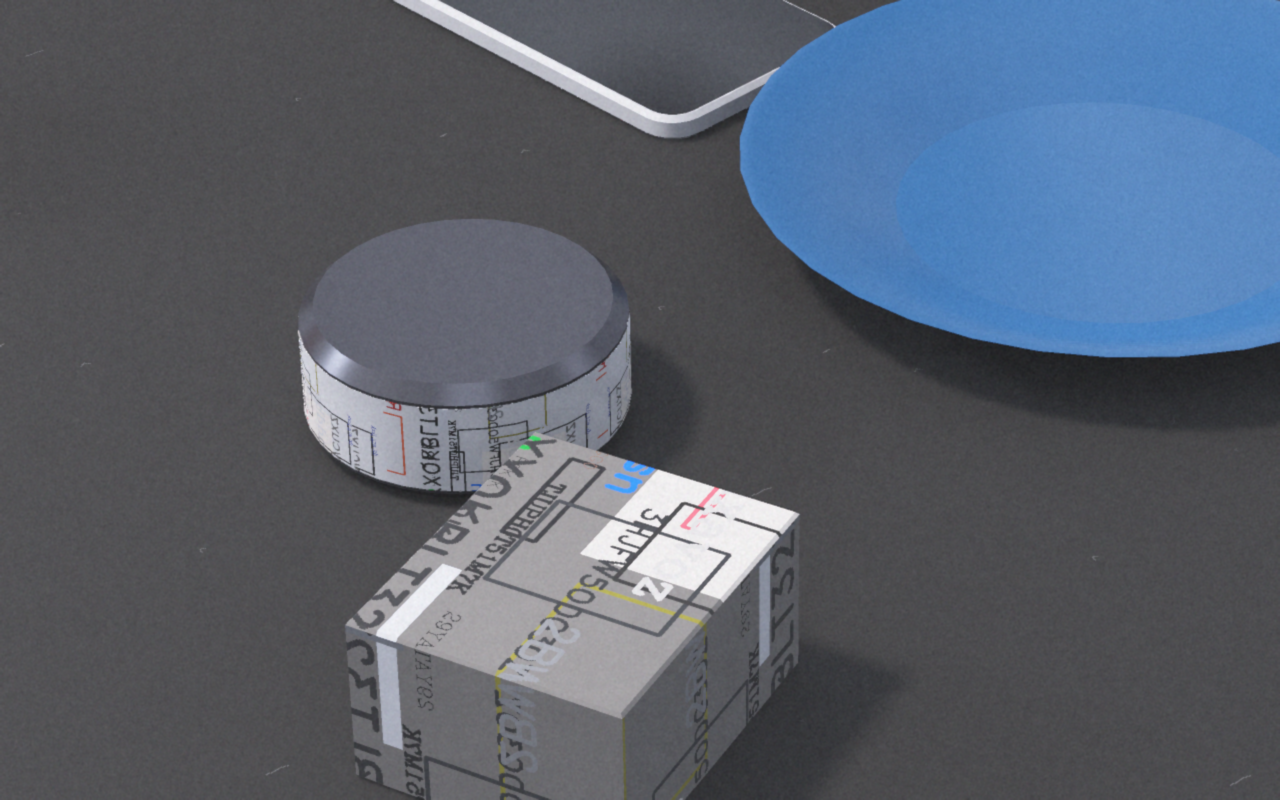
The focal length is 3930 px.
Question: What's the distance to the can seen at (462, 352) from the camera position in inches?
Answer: 38.8 inches.

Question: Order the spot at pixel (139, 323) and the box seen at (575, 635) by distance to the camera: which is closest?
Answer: The box seen at (575, 635).

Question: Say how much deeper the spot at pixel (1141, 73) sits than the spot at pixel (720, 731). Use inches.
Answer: 9.6 inches.

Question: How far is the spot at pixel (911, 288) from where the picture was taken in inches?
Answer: 41.3 inches.

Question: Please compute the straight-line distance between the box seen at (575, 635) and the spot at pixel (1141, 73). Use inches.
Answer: 13.8 inches.

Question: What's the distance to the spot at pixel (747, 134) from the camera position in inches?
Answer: 43.1 inches.

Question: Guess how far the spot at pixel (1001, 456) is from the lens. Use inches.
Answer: 39.6 inches.

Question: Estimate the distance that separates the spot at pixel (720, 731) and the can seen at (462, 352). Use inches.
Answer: 5.4 inches.

